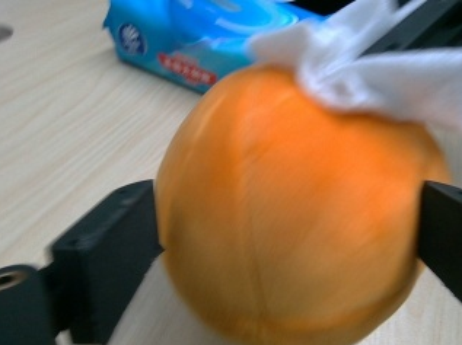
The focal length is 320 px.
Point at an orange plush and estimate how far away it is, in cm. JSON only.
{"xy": [290, 178], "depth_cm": 8.6}
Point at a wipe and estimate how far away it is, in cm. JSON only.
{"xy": [424, 85], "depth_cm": 9.2}
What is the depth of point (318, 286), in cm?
8.8
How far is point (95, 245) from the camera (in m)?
0.060
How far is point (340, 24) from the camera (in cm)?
10.6
